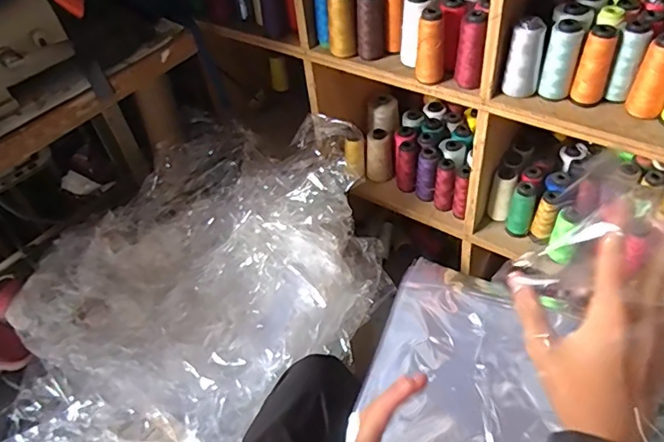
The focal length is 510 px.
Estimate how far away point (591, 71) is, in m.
0.69
